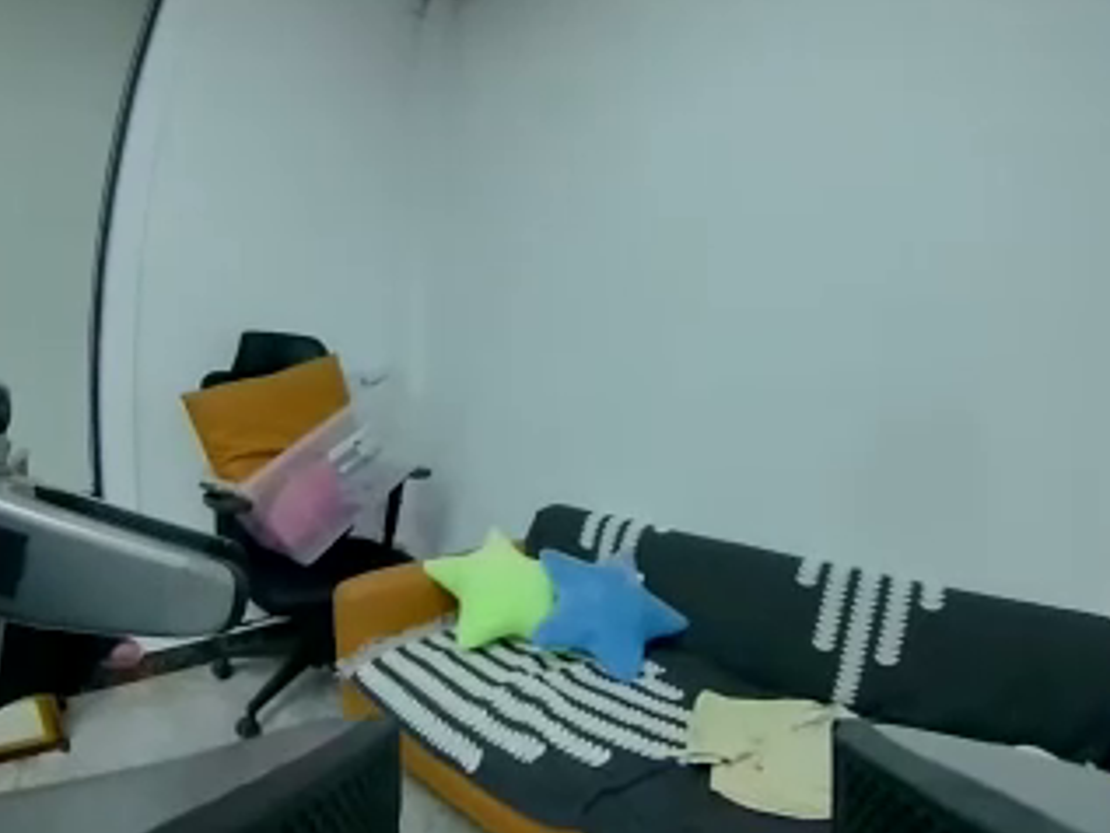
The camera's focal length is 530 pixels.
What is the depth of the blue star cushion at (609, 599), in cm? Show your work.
Physical size: about 21.4 cm
Edges: (588, 651), (624, 563)
Apparent size = sqrt((624 - 588)^2 + (651 - 563)^2) = 95 px
Depth = focal length * physical size / apparent size = 530 * 21.4 / 95 = 119.4 cm
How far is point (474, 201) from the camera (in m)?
1.757
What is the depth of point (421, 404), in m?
1.988
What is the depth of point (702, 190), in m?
1.256
